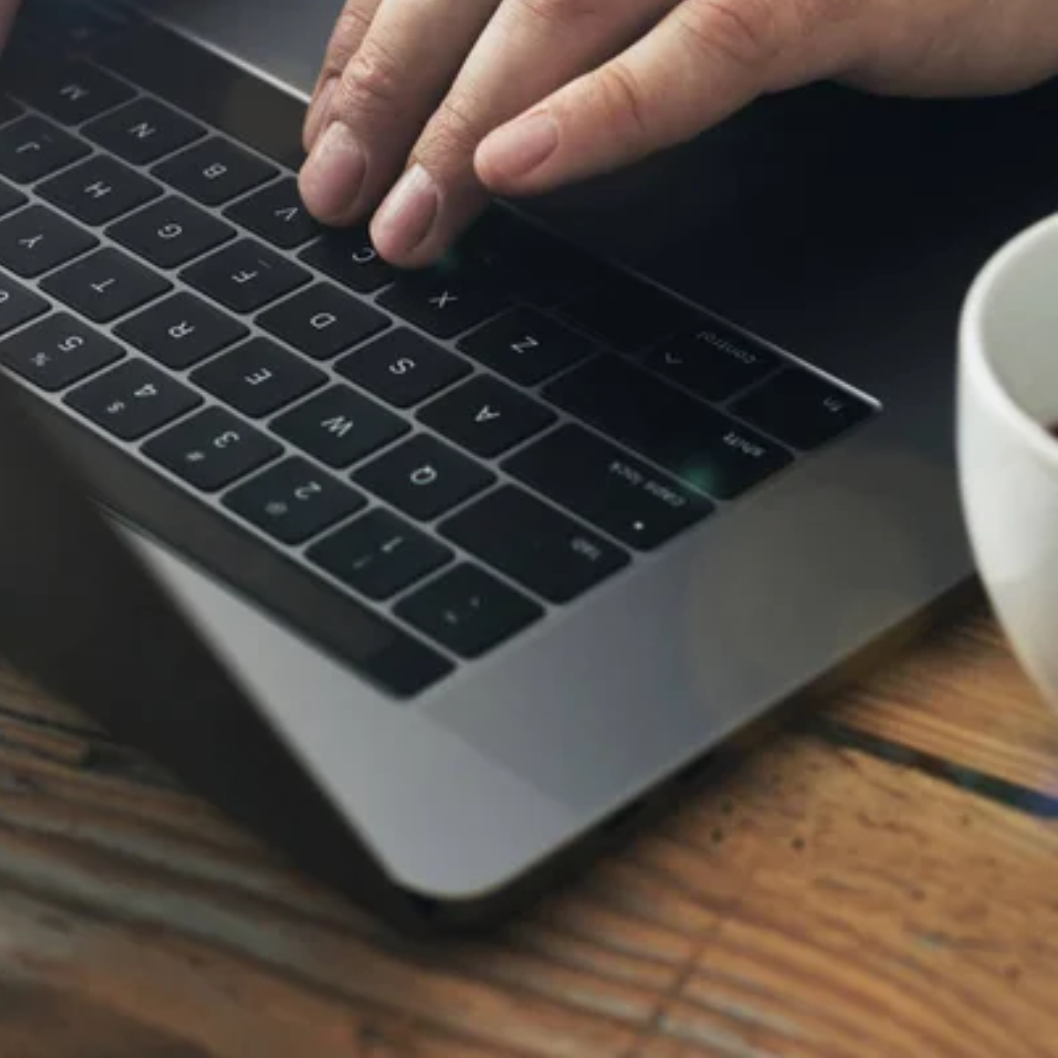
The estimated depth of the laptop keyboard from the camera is 60.6 cm.
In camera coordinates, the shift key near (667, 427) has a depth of 58.1 cm.
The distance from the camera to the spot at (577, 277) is 62.0 cm.
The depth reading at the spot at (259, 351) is 60.1 cm.
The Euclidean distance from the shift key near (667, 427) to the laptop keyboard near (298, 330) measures 7.0 cm.
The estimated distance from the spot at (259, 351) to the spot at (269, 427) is 2.2 cm.
